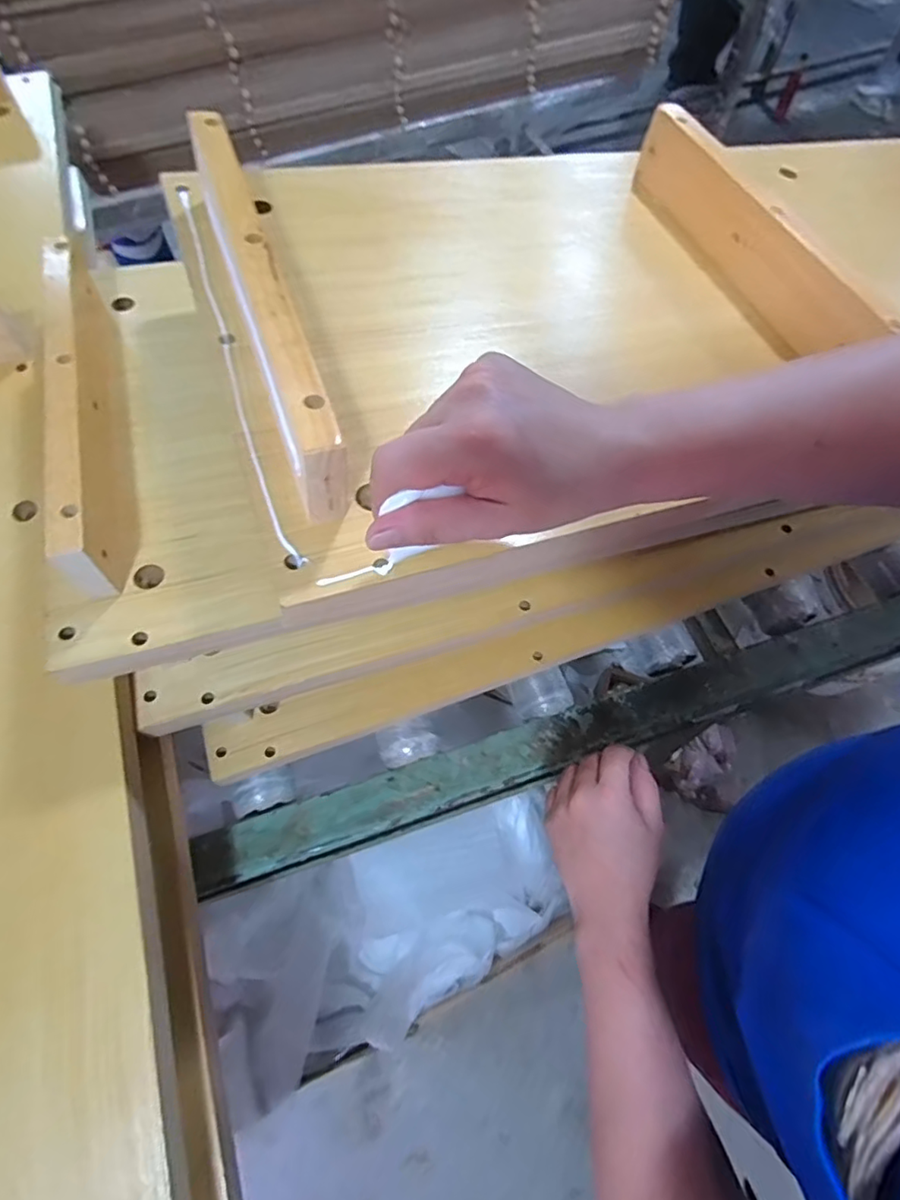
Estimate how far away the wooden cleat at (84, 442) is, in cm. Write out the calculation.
Opposite edges: (84, 250), (84, 594)
True size ≈ 24.9 cm
Apparent size = 594 − 250 = 344 px
Focal length ≈ 570 px
Depth = focal length × true size / apparent size = 570 × 24.9 / 344 = 41.3 cm
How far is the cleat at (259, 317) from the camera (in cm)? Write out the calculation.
Opposite edges: (203, 112), (338, 519)
True size ≈ 26.0 cm
Apparent size = √((338 − 203)² + (519 − 112)²) = 429 px
Depth = focal length × true size / apparent size = 570 × 26.0 / 429 = 34.5 cm
